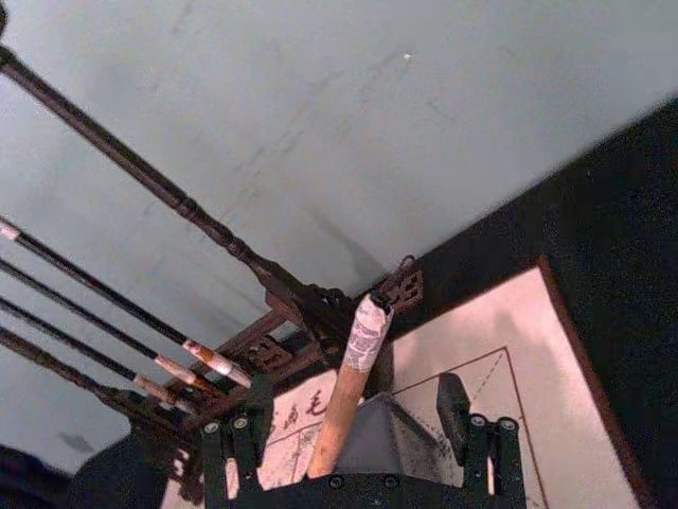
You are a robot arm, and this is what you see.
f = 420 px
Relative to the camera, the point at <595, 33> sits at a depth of 29.0 cm.
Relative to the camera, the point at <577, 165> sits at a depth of 33.9 cm.
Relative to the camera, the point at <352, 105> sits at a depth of 33.8 cm.
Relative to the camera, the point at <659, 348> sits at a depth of 20.9 cm.
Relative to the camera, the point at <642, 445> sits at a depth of 19.0 cm.
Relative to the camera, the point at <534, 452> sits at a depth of 22.1 cm.
